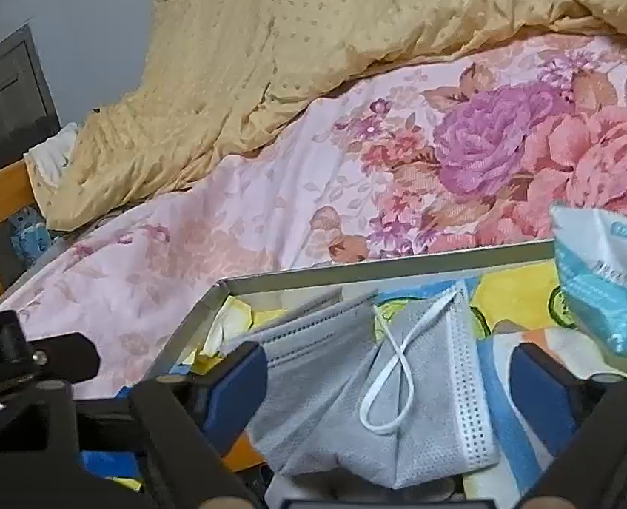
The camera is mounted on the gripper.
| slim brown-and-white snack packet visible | NO |
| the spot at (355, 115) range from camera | 550 millimeters |
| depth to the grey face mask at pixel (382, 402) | 198 millimeters |
